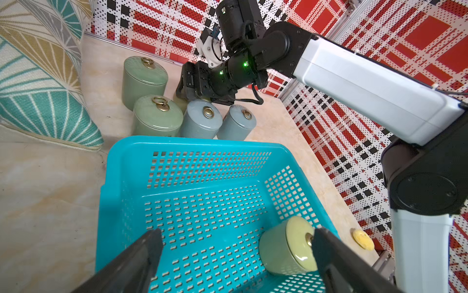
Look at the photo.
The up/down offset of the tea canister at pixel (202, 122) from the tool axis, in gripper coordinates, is 0.9 inches down.
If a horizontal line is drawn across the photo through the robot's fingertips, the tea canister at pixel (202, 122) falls above it.
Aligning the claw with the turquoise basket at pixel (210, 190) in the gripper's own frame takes 2.1 inches to the left and 6.0 inches down.
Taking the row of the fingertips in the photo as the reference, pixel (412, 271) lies below it.
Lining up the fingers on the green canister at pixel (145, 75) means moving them 7.0 inches to the left and 2.2 inches up.
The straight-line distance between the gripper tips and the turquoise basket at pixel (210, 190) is 10.4 inches.
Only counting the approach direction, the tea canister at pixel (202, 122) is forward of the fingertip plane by 9.8 inches.
